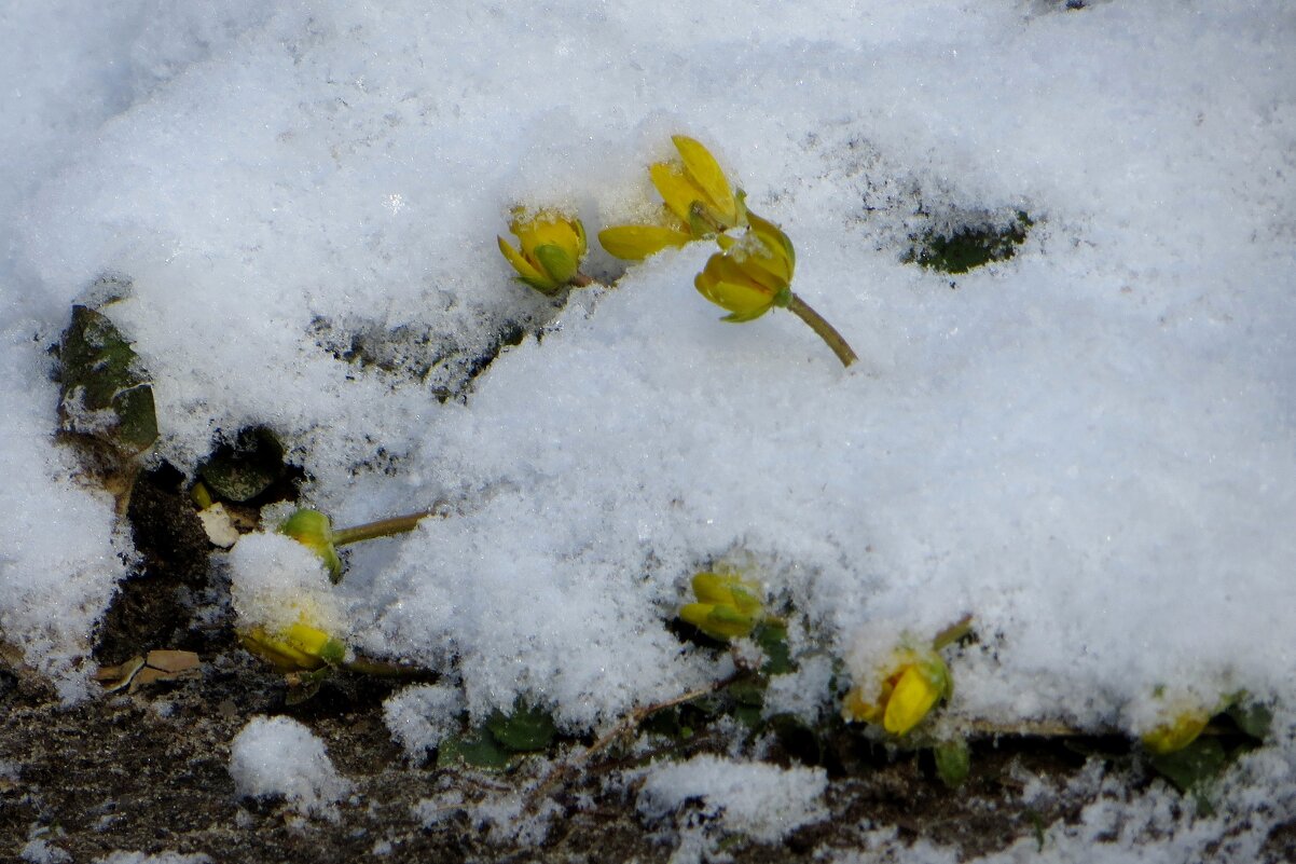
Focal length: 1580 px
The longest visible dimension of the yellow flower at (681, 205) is four centimetres.
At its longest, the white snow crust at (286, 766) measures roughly three centimetres.
